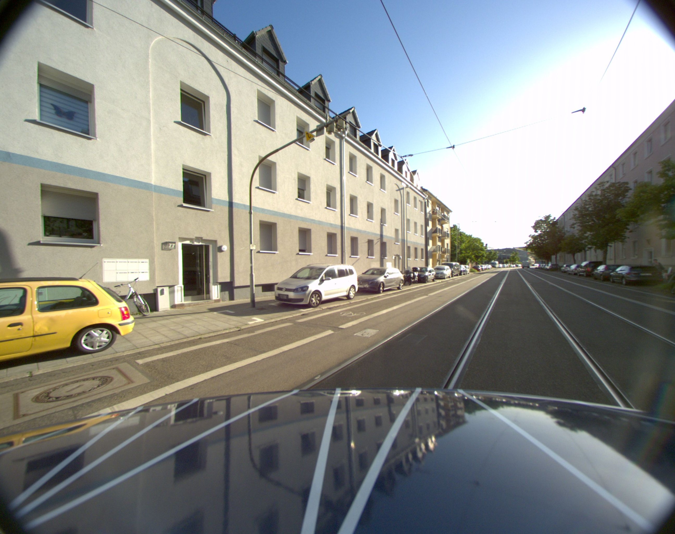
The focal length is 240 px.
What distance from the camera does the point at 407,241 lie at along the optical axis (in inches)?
1058

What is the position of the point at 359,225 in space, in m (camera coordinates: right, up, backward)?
(1.60, 3.44, -18.44)

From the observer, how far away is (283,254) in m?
12.3

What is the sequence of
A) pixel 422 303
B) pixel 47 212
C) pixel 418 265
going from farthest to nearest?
pixel 418 265 → pixel 422 303 → pixel 47 212

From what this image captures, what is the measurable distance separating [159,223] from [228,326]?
444 cm

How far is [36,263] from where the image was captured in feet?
19.4

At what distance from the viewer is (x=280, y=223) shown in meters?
12.1

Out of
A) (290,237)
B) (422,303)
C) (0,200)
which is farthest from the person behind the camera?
(290,237)

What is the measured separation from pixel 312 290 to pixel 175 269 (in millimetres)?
4930

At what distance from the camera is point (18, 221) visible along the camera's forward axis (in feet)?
18.7

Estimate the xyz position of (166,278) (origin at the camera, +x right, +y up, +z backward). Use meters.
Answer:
(-5.98, -0.32, -8.22)

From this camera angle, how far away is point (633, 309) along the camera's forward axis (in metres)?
8.56

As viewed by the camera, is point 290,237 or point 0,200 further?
point 290,237

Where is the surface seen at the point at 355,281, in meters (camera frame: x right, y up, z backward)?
(0.82, -0.59, -11.55)

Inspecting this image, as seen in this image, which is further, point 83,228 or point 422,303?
point 422,303

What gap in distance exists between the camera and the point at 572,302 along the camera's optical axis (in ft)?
33.8

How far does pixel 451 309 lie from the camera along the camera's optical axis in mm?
9010

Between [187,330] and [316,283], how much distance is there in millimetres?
4364

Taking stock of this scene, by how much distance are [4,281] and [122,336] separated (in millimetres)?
3792

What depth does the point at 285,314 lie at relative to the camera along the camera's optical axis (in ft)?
27.9

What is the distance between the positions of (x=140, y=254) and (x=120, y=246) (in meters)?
0.51

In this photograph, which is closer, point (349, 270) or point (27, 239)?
point (27, 239)

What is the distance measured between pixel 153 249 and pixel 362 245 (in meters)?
13.6
